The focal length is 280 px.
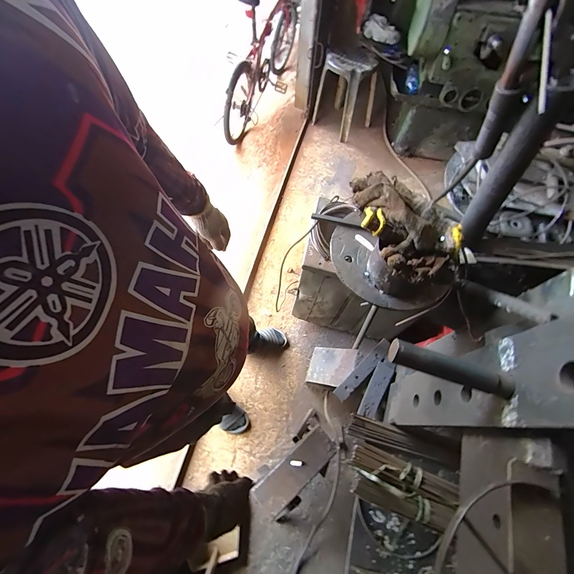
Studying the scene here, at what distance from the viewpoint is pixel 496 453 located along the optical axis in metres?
0.396

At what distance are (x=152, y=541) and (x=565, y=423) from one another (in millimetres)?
469

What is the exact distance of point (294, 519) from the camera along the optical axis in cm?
102.2

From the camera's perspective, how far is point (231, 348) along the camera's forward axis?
1.084 ft

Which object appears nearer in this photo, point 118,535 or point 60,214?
point 60,214

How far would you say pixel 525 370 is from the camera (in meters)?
0.361

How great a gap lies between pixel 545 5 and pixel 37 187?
0.503 meters

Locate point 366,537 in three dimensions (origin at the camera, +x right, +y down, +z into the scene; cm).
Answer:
(20.2, 63.5, 70.2)

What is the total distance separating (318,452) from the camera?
0.861 m

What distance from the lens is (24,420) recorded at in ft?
0.466

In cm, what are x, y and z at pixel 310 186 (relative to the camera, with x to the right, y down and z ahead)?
(15.3, -65.1, 178.8)

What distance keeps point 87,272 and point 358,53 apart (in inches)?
95.34

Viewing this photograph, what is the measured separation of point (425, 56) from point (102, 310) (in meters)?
2.193

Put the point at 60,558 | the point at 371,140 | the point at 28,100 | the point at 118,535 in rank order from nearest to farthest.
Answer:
the point at 28,100 < the point at 60,558 < the point at 118,535 < the point at 371,140

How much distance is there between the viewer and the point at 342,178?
182.4 cm

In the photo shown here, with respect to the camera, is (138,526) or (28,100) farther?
(138,526)

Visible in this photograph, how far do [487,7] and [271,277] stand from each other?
5.493 ft

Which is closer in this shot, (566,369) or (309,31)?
(566,369)

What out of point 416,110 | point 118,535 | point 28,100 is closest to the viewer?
point 28,100

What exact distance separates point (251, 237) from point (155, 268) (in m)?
1.435

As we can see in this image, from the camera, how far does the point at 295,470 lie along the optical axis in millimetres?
845

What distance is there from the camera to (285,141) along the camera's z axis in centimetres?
206.3

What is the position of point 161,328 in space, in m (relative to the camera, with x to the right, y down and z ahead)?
(-0.113, 0.038, 0.250)
